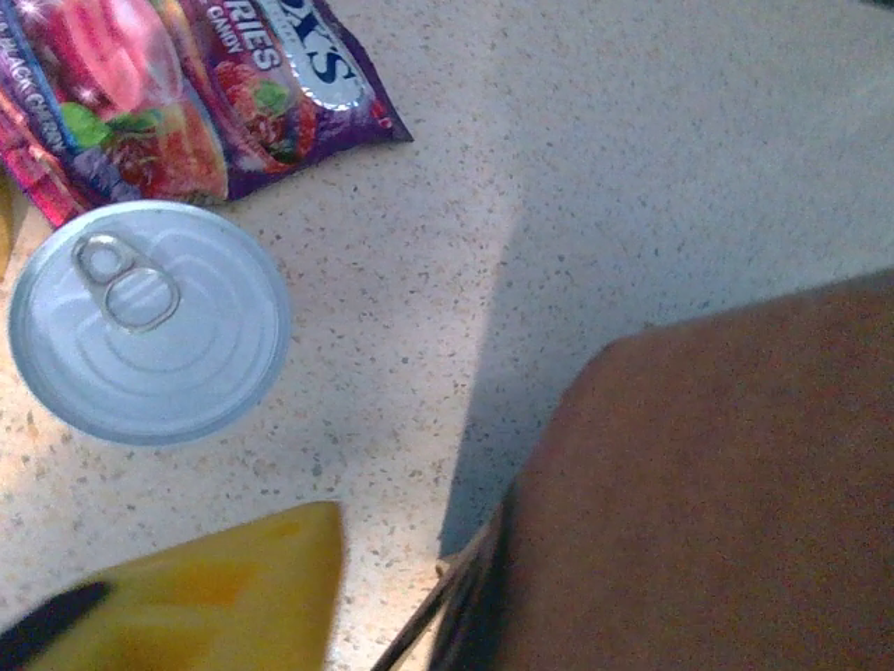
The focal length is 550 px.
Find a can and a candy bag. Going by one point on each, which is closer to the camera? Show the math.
Can: at (150, 322), depth ≈ 16.1 cm
Candy bag: at (193, 101), depth ≈ 21.3 cm
Compare the depths: 16.1 < 21.3
Answer: can
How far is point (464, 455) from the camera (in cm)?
25.7
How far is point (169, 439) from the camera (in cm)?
15.7
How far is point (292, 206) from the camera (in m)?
0.248
